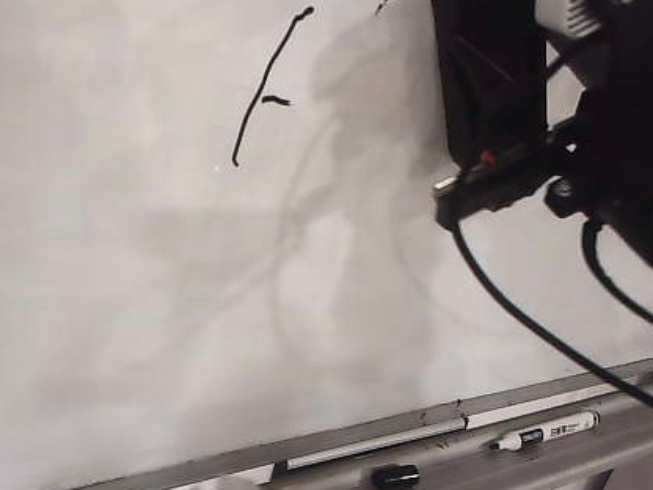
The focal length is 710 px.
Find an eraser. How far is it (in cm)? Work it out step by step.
Pixel: (487, 49)
Edge pixels: (436, 51), (544, 50)
Span in pixels = sqrt((544 - 436)^2 + (51 - 50)^2) = 108 px
Real span ≈ 5.6 cm
Depth = focal length * real span / span in pixels = 710 * 5.6 / 108 = 36.8 cm
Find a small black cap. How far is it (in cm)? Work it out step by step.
Pixel: (396, 478)
Edge pixels: (368, 481), (417, 472)
Span in pixels = sqrt((417 - 368)^2 + (481 - 472)^2) = 50 px
Real span ≈ 3.9 cm
Depth = focal length * real span / span in pixels = 710 * 3.9 / 50 = 55.4 cm
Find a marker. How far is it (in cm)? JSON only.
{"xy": [547, 429], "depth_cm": 62.0}
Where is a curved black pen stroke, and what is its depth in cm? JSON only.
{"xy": [261, 87], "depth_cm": 34.6}
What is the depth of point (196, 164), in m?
0.35
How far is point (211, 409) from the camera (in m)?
0.44
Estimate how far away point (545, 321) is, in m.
0.59
